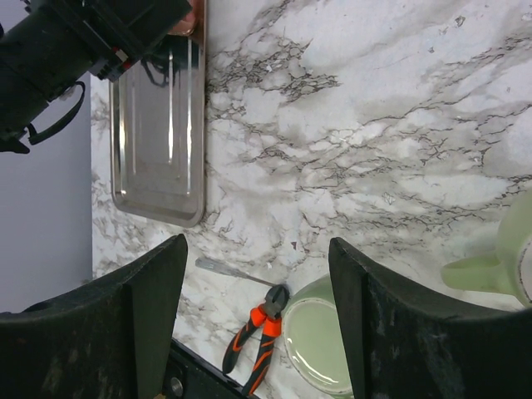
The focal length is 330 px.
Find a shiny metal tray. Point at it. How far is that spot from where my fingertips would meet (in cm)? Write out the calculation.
Where the fingertips would meet: pixel (255, 244), depth ≈ 14.9 cm
Shiny metal tray: pixel (158, 101), depth ≈ 49.6 cm
Forward = object depth - fingertip depth = 49.6 - 14.9 = 34.7 cm
Right of the fingertips ≈ -16.3 cm
Down from the fingertips ≈ -17.3 cm
Total distance = √(forward² + right² + down²) = √(34.7² + (-16.3)² + (-17.3)²) = 42.1 cm
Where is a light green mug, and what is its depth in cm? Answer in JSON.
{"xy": [503, 270], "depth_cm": 16.1}
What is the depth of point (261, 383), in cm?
40.5
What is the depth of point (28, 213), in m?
0.637
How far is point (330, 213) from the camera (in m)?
0.326
